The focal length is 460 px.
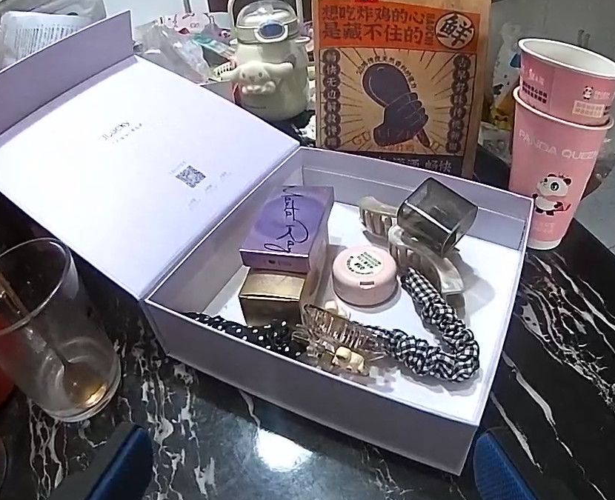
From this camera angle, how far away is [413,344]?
0.28 m

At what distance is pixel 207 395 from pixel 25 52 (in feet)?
1.65

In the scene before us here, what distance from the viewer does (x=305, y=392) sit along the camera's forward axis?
0.26m

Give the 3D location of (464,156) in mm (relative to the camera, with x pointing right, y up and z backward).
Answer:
(148, 92, -411)

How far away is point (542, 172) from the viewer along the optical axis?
32.7 centimetres

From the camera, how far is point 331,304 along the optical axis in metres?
0.29

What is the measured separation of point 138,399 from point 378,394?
0.17 m

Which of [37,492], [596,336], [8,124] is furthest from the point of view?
[8,124]

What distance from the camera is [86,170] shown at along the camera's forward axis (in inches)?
13.06

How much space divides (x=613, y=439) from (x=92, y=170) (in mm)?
434

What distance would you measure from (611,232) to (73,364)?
2.929 feet

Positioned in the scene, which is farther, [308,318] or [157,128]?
[157,128]

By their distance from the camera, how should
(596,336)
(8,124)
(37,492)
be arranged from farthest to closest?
(8,124) → (596,336) → (37,492)

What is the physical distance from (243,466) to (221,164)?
0.793 ft

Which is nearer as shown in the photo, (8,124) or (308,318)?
(308,318)

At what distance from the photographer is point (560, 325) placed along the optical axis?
311mm

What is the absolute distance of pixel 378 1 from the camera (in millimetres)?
334

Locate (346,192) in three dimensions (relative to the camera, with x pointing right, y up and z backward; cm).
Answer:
(3.7, 5.5, -43.2)

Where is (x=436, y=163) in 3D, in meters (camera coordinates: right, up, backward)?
(0.122, 0.085, -0.418)

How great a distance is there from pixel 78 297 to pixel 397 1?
0.33 metres

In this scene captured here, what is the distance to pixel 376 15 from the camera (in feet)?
1.12

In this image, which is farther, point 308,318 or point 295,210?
point 295,210

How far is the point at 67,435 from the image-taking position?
0.27m
